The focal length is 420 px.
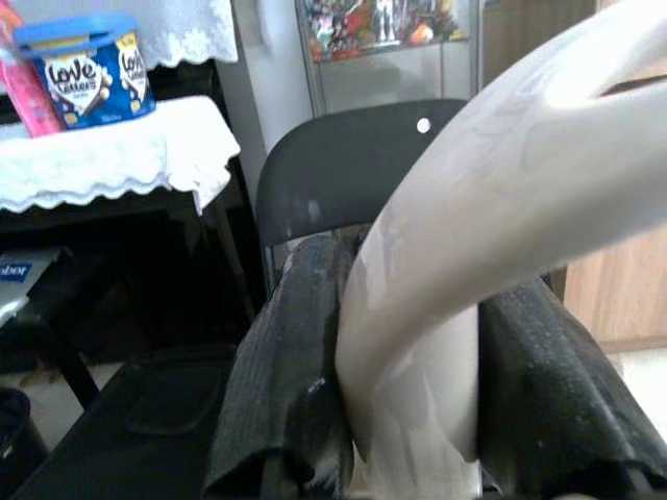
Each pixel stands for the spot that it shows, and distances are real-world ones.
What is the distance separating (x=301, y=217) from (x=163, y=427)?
0.53 m

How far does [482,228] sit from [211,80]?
992 millimetres

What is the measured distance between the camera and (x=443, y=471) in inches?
2.59

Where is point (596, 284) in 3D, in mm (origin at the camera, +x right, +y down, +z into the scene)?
(612, 90, 981)

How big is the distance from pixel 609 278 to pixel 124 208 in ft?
3.48

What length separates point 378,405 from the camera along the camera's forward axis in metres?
0.06

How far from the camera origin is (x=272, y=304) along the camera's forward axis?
0.218ft

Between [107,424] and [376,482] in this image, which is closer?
[376,482]

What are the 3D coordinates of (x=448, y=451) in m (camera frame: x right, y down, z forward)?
(0.017, 0.032, 0.065)

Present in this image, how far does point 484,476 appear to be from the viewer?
65mm

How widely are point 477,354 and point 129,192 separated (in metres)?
0.81

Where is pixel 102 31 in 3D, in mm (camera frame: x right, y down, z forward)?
(-408, -375, 722)

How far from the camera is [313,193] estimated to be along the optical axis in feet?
2.20

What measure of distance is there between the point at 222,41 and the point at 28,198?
1.615 ft

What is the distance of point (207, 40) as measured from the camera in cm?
88.4

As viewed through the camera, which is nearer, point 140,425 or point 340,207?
point 340,207

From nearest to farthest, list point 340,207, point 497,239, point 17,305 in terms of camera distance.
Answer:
point 497,239, point 340,207, point 17,305

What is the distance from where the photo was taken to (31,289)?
85.8 cm

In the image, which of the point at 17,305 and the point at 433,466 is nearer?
the point at 433,466

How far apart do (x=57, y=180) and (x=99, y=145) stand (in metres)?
0.11

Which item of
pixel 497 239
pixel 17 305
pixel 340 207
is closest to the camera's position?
pixel 497 239

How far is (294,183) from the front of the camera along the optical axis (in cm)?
66.8

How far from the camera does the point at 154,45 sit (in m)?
0.88
